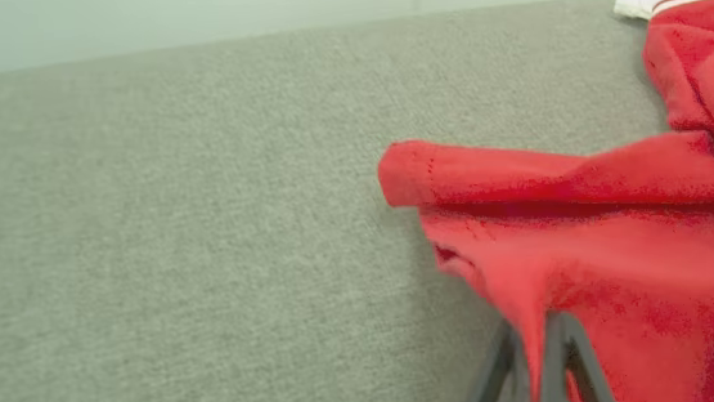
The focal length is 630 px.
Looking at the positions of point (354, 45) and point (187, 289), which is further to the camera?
point (354, 45)

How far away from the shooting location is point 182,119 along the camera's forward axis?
26.2 cm

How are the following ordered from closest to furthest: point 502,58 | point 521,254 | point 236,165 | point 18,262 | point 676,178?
point 521,254 < point 676,178 < point 18,262 < point 236,165 < point 502,58

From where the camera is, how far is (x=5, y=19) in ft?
1.444

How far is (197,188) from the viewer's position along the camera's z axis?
226 millimetres

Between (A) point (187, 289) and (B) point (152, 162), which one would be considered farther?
(B) point (152, 162)

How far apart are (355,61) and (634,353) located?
19.0 centimetres

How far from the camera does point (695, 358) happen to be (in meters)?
0.146

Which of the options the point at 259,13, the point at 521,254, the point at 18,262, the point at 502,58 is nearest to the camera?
the point at 521,254

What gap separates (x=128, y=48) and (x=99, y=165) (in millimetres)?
245

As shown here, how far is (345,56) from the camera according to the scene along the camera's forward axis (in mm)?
299

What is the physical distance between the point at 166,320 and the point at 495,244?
0.300 feet

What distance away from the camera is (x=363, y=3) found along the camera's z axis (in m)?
0.479

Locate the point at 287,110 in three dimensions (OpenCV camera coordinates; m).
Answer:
(-0.025, -0.034, 0.261)

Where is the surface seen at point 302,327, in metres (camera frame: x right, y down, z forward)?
(-0.014, 0.034, 0.178)

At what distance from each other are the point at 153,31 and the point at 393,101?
256 millimetres

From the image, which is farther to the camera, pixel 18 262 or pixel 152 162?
pixel 152 162

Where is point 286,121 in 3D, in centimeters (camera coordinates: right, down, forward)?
(-2.5, -2.9, 25.4)

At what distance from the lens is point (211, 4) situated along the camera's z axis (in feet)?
1.505

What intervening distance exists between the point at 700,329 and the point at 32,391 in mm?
172

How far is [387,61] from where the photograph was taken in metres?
0.290

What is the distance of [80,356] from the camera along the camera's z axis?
18.0cm
